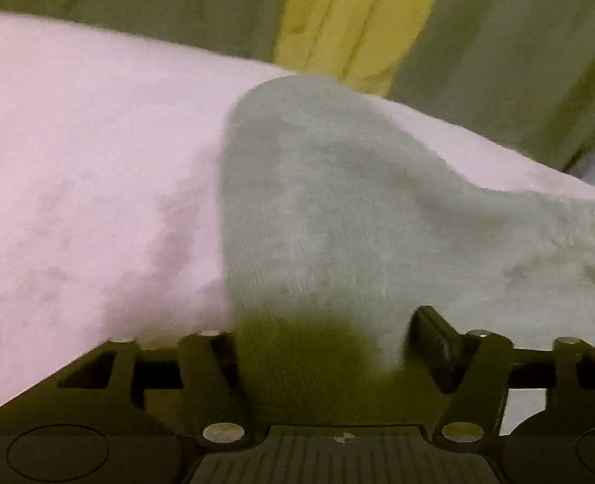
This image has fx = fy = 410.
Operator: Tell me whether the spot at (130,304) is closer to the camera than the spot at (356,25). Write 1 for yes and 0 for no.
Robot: 1
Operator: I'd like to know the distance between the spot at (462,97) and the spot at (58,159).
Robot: around 102.2 centimeters
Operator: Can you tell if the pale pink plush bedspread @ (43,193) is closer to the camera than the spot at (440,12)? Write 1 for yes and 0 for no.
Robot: 1
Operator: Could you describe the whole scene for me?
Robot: A grey, knitted-looking piece of fabric with a rounded end lies on a soft, pale pink surface. The black parts of a gripper stretch across the bottom of the view, partly in front of the fabric. Behind it all, dark greenish-grey and yellow vertical areas fill the top of the slightly blurry picture.
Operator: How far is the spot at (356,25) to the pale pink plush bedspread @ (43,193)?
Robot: around 86.7 centimeters
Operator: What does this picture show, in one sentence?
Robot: It shows a black gripper close to a grey fabric item that looks like a sock, resting on a pale pink cover.
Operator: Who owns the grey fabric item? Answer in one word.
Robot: Unknown
